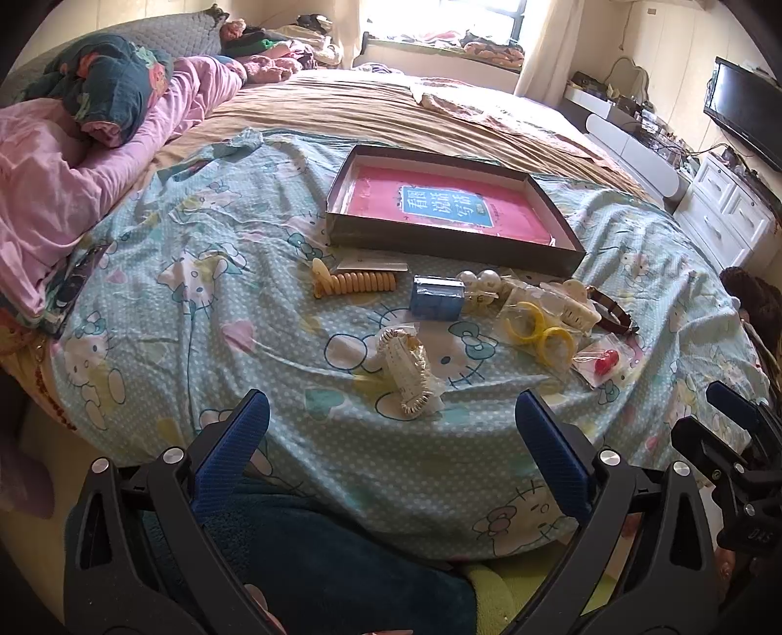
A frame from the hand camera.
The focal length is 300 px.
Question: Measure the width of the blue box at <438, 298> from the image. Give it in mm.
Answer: 43

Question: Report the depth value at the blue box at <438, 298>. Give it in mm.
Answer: 241

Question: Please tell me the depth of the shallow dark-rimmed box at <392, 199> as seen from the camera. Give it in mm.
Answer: 378

